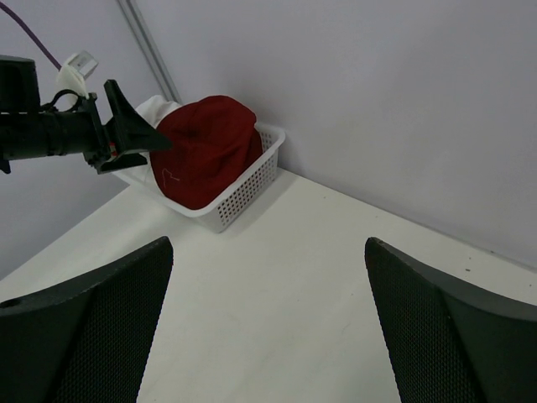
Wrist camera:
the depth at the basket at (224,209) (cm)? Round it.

60 centimeters

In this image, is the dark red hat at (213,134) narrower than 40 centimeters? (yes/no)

yes

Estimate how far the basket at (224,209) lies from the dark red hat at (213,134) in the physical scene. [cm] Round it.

14 centimeters

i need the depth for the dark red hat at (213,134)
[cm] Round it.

57 centimeters

